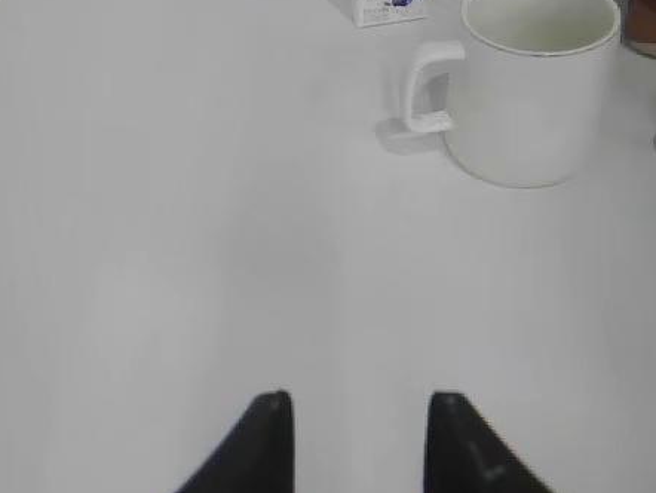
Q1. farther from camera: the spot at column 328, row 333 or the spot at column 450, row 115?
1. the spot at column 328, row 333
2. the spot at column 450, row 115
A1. 2.

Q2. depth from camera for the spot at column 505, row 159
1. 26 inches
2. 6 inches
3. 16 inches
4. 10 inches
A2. 3.

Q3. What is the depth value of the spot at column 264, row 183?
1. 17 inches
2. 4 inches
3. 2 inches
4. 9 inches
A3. 1.

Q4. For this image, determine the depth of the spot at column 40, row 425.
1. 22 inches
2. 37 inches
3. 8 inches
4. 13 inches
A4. 4.

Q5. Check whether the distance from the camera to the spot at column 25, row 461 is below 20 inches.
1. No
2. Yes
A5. 2.

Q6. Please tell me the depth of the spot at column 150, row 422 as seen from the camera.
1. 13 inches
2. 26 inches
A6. 1.

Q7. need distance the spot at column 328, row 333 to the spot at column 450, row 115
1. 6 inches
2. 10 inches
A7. 1.

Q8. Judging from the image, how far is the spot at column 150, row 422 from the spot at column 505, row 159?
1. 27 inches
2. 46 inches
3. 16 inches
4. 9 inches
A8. 4.

